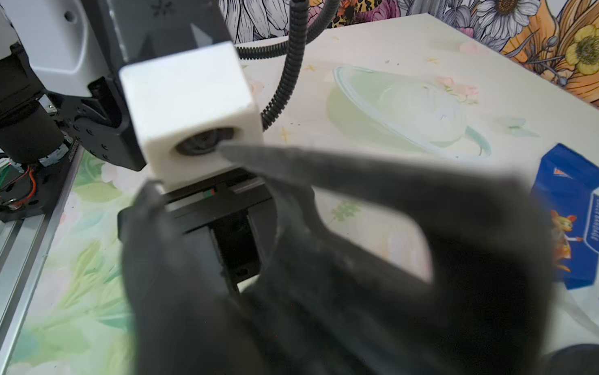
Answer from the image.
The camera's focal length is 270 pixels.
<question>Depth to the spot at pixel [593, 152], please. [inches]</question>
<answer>13.6</answer>
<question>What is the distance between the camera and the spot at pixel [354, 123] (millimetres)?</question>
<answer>391</answer>
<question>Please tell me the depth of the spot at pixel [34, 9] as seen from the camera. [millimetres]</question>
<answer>132</answer>
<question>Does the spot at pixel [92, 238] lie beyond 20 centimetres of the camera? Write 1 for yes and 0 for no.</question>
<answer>1</answer>
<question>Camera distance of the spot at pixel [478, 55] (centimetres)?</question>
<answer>51.3</answer>
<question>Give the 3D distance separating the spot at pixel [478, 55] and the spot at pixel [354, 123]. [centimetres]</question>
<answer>31.0</answer>
